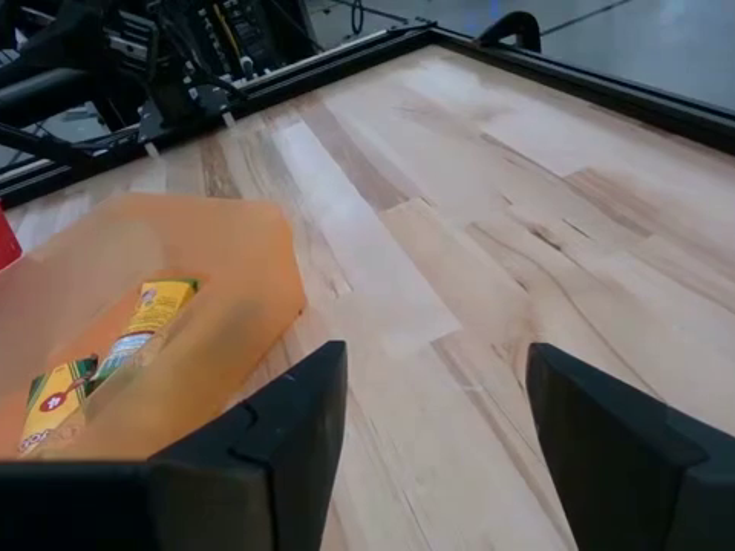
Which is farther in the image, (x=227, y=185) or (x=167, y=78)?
(x=167, y=78)

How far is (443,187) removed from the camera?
395mm

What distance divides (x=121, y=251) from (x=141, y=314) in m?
0.088

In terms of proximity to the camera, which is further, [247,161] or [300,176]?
[247,161]

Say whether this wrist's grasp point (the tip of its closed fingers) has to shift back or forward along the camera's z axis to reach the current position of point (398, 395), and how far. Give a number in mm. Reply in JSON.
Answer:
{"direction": "forward", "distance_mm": 143}

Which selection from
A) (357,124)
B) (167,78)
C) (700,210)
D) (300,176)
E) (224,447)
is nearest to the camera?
(224,447)

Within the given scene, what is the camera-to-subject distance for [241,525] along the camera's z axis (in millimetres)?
53

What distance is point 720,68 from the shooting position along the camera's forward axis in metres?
2.131

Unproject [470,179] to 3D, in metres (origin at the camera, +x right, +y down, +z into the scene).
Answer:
(0.083, -0.077, 0.394)

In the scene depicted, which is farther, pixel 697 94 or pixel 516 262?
pixel 697 94

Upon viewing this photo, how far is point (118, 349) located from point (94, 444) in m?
0.101

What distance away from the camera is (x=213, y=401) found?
278 millimetres

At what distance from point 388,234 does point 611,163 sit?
17.3 cm

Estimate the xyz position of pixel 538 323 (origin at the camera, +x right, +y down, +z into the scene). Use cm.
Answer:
(9.2, 2.6, 26.2)

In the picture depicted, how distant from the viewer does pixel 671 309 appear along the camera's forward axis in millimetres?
244

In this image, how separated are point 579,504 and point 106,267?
1.300ft

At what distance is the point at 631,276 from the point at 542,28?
3.282 metres

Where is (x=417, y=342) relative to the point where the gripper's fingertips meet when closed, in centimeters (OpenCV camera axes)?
(1.2, 1.8, 16.9)

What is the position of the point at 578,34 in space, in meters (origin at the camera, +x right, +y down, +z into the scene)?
(1.229, -1.407, 2.822)

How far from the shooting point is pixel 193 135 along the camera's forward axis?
0.666 m

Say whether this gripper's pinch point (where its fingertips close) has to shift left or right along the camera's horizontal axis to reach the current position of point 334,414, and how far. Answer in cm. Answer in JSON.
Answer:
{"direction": "left", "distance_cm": 2.2}

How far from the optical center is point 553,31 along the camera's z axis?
2906mm

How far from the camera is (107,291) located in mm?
395

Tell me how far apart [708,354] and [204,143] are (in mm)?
588

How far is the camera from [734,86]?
1.989 metres

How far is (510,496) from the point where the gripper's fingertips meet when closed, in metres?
0.122

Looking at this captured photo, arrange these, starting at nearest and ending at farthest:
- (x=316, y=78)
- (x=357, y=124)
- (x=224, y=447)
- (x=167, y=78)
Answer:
(x=224, y=447)
(x=357, y=124)
(x=167, y=78)
(x=316, y=78)
